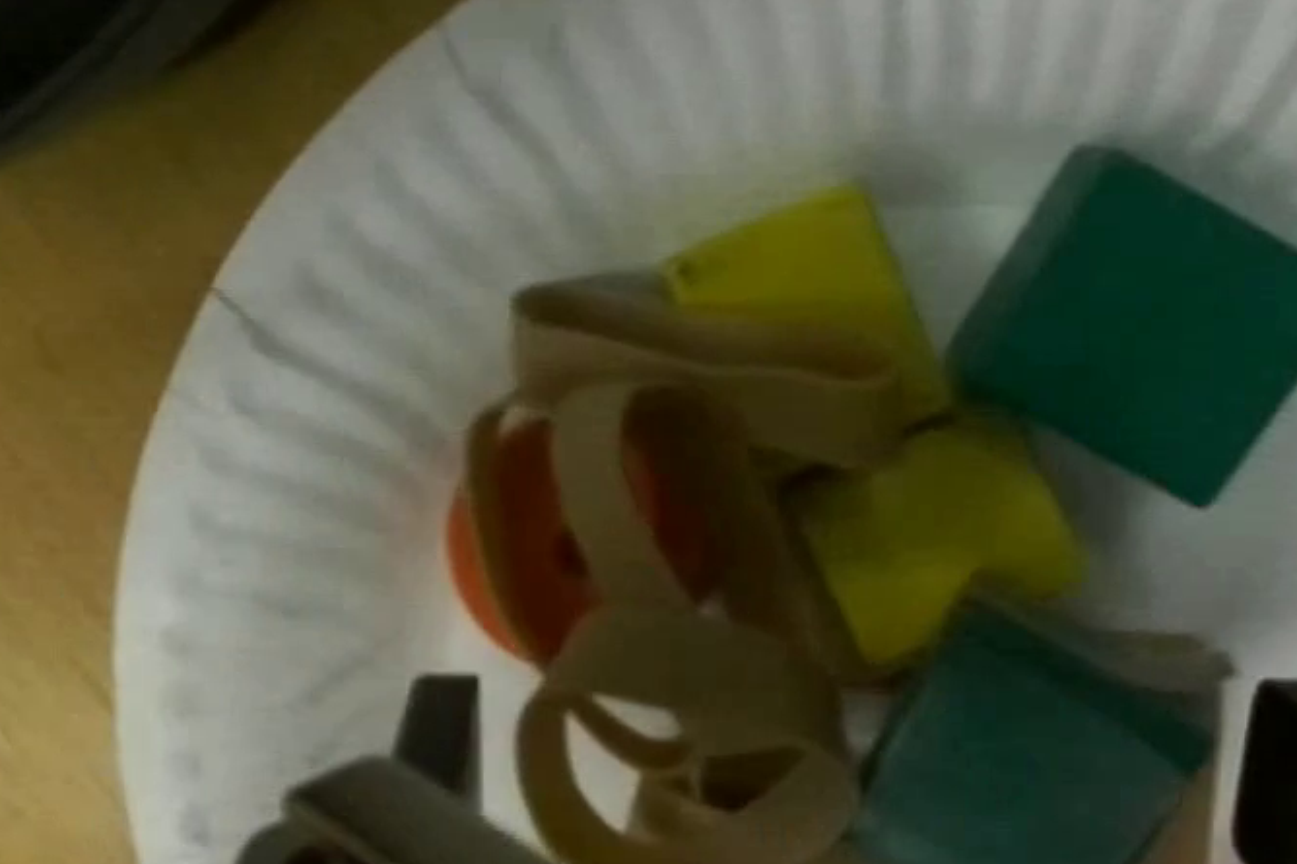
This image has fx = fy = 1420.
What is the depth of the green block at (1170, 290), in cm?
16.1
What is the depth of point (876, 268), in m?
0.184
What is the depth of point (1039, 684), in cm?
16.3
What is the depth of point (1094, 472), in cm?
19.6
